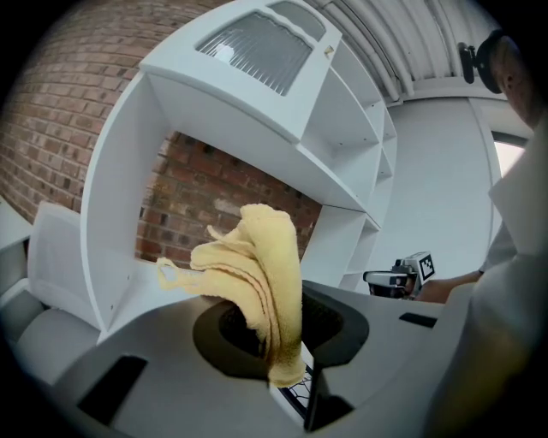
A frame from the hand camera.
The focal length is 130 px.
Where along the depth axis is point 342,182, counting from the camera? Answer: around 32.1 cm
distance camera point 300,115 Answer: around 19.5 cm
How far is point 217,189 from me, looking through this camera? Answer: around 45.8 cm
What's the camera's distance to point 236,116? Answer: around 18.5 cm
